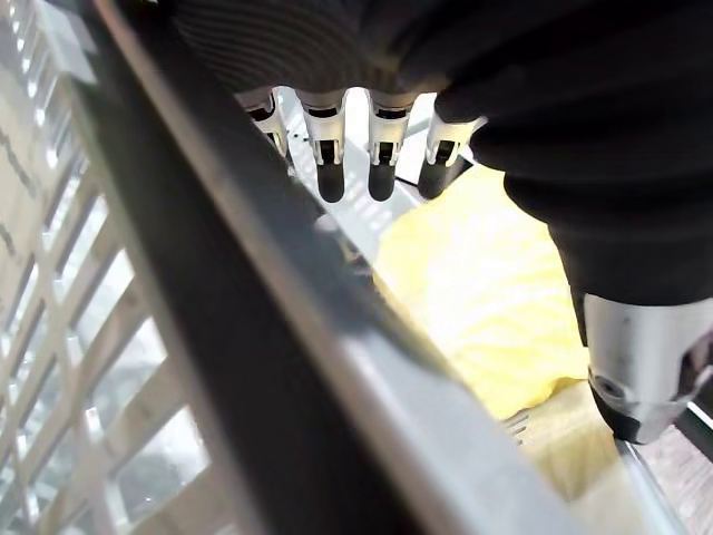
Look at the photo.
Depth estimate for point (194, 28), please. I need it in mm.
It's roughly 78 mm from the lens.
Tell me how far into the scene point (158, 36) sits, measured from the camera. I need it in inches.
Close to 2.9 in.
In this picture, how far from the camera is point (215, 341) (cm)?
5.5 cm from the camera.
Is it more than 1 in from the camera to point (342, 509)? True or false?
true
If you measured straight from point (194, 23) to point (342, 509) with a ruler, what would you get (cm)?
My estimate is 10.2 cm.
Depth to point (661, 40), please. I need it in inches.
Its depth is about 1.7 in.
